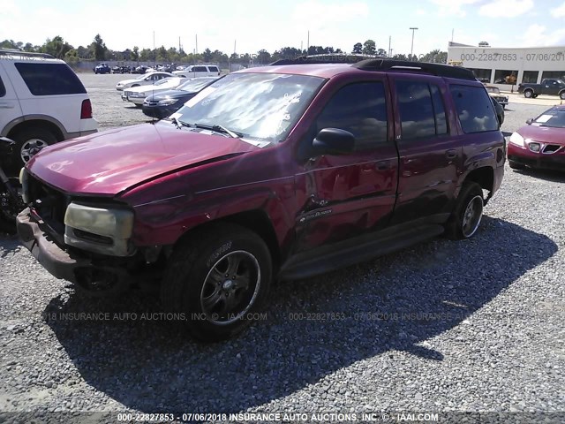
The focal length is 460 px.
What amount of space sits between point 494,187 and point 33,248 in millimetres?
5207

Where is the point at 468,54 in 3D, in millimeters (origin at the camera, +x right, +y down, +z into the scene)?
(26220, -22234, 64750)

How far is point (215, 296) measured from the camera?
3.17m

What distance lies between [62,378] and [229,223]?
141 centimetres

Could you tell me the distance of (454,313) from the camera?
153 inches

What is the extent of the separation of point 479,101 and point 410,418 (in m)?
4.16

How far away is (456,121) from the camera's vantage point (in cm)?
500

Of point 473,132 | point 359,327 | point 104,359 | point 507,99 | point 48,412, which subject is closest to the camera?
point 48,412

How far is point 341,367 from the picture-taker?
3.07 m

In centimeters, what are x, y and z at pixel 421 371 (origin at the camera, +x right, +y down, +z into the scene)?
(93, 107, 307)

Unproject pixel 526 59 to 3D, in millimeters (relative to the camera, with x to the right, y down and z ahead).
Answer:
(31366, -19568, 58969)

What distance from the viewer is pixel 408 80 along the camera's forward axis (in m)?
4.43

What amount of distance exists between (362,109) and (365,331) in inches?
72.8

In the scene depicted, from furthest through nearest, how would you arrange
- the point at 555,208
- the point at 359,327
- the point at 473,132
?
the point at 555,208 > the point at 473,132 > the point at 359,327

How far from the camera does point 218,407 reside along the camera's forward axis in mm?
2643

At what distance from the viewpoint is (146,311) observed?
355cm

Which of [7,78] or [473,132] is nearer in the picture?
[473,132]

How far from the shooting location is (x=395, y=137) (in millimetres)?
4203

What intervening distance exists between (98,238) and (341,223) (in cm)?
192

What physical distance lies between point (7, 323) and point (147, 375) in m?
1.30

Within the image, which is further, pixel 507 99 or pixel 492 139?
pixel 507 99

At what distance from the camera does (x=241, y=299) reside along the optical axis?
10.9 feet

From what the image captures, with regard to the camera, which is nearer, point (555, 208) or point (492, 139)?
point (492, 139)
